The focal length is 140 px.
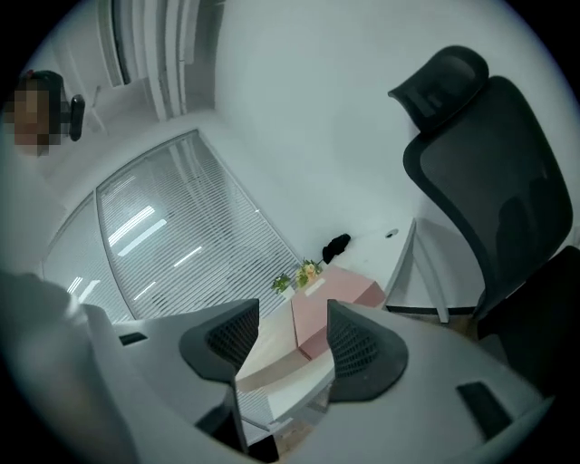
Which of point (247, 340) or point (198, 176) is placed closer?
point (247, 340)

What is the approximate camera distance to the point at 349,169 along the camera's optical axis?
61.1cm

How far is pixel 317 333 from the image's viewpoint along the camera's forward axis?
0.26 metres

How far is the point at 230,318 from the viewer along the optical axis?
7.5cm

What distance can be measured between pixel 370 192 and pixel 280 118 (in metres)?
0.68

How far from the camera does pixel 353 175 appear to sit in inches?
24.04

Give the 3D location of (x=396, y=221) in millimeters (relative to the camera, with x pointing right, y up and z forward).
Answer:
(514, 49, 568)

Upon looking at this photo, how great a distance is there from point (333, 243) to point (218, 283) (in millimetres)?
777

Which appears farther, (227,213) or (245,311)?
(227,213)

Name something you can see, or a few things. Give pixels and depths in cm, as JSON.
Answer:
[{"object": "rosier box", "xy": [341, 290], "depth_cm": 35.6}]

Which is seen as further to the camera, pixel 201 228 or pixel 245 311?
pixel 201 228

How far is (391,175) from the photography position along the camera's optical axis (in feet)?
1.57

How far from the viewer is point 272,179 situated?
3.408ft

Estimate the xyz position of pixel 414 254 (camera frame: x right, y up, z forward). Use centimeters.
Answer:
(63.3, -11.5, 55.4)

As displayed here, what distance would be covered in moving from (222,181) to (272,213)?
467 millimetres

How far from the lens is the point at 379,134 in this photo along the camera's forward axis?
1.364 feet

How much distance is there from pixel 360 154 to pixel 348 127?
13.1cm

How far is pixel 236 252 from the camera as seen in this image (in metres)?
0.83
